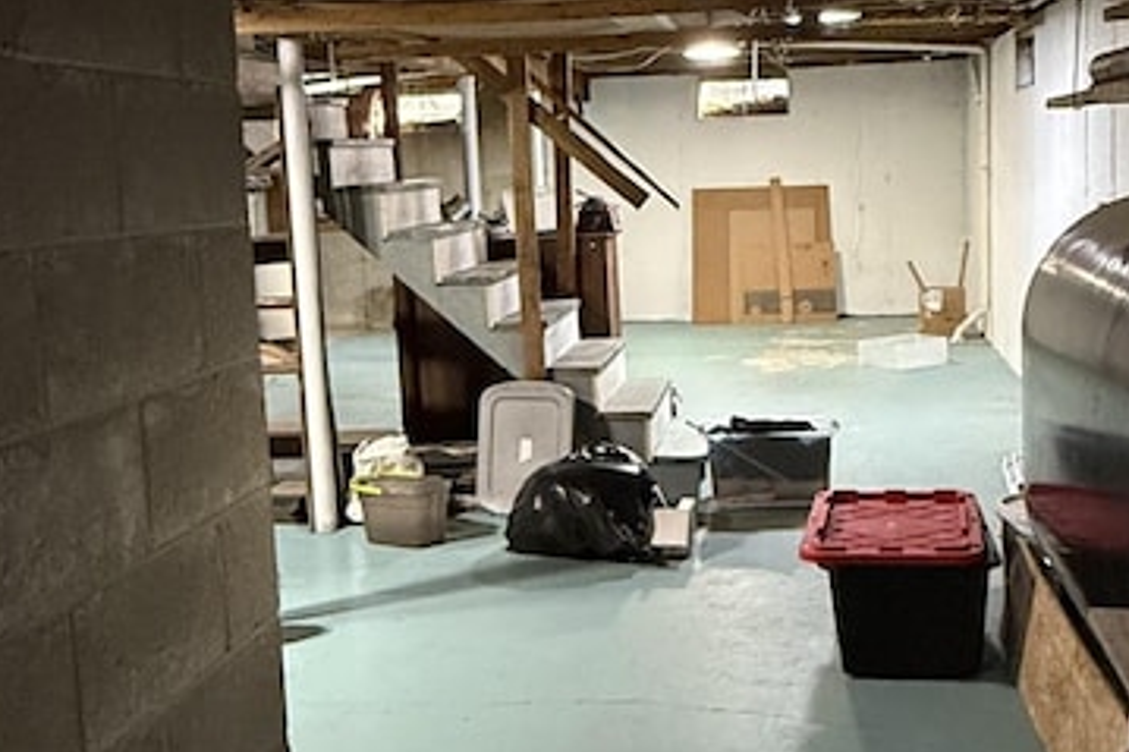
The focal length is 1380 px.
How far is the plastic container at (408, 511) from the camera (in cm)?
516.8
